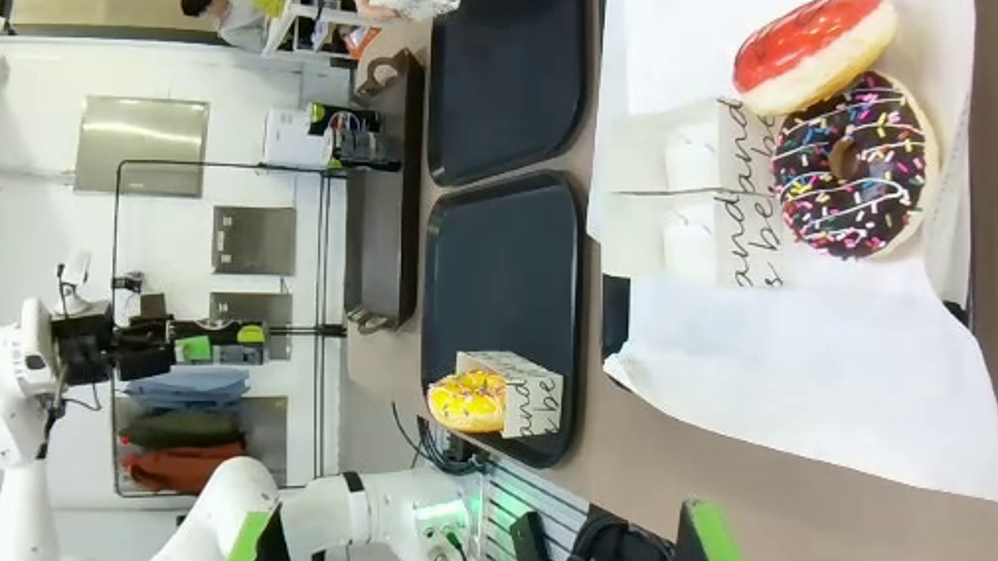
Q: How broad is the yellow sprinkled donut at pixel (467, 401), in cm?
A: 5
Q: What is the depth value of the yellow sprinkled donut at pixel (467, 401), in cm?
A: 63
